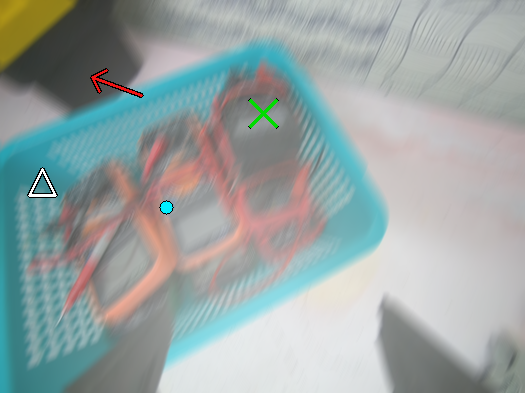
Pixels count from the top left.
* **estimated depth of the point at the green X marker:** 20.1 centimetres
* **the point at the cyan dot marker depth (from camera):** 25.1 centimetres
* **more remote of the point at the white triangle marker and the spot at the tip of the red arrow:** the spot at the tip of the red arrow
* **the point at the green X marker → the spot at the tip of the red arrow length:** 31.2 centimetres
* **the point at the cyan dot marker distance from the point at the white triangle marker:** 15.9 centimetres
